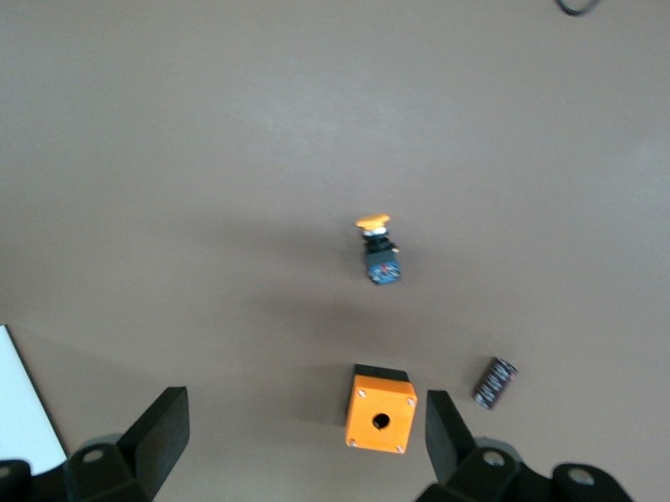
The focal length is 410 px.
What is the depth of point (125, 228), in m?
0.491
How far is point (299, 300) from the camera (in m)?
0.510
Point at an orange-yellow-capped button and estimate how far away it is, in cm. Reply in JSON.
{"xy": [380, 406], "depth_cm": 47.3}
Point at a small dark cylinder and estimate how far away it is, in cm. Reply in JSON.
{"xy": [495, 382], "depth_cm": 51.0}
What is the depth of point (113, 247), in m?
0.495
